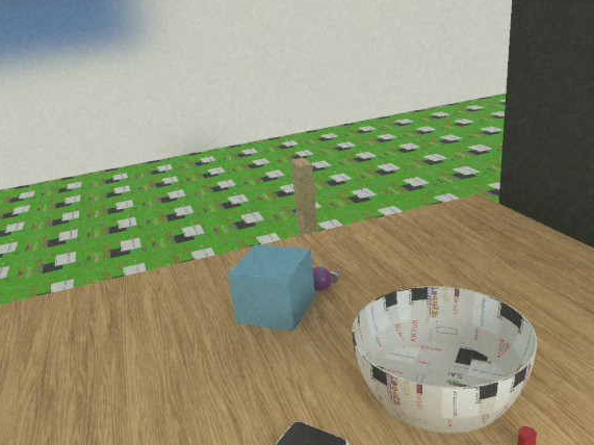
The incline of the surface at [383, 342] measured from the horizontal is 67°.
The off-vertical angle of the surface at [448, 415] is 15°.
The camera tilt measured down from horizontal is 23°.
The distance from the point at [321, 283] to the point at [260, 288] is 0.13 m.
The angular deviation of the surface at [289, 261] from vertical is 90°.
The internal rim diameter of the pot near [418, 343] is 0.19 m.
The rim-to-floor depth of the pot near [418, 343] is 0.07 m.
